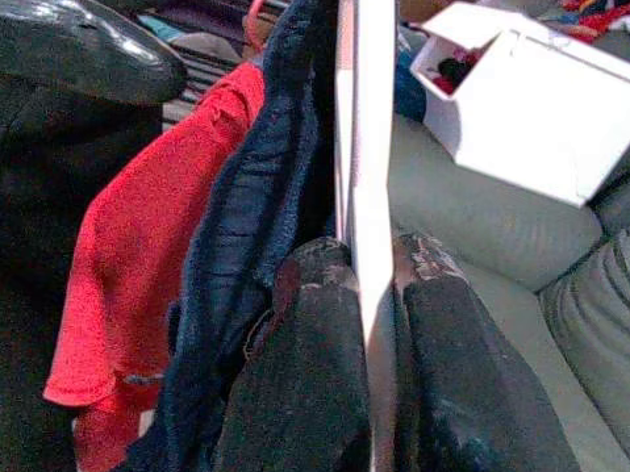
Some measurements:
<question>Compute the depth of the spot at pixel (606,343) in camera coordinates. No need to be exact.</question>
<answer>approx. 78 centimeters</answer>
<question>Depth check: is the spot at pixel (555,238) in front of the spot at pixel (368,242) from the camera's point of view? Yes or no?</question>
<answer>no</answer>
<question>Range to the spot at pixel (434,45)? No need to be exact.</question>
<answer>approx. 112 centimeters</answer>
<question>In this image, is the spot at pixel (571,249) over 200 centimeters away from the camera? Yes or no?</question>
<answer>no</answer>
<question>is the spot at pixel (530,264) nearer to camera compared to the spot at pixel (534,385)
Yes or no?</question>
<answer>no</answer>
